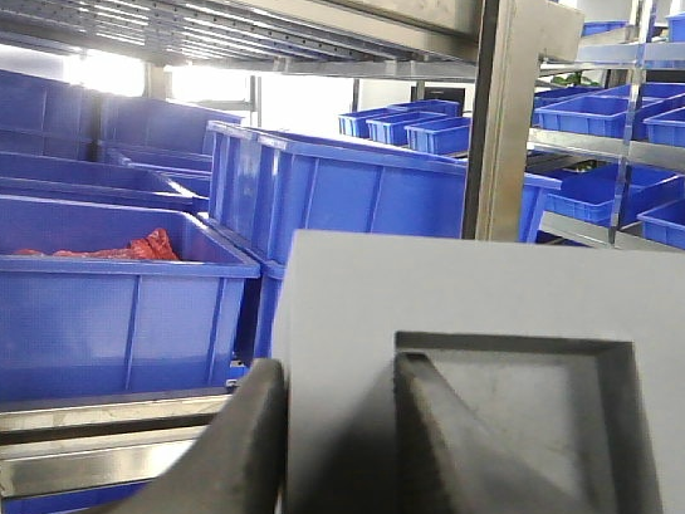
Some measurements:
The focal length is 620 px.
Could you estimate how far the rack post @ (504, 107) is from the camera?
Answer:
It's about 761 mm away.
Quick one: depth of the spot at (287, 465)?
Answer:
Maybe 117 mm.
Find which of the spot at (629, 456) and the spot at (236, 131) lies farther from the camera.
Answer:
the spot at (236, 131)
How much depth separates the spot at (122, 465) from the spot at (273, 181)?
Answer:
About 147 mm further away.
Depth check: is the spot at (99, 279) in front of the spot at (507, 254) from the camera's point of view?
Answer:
Nope
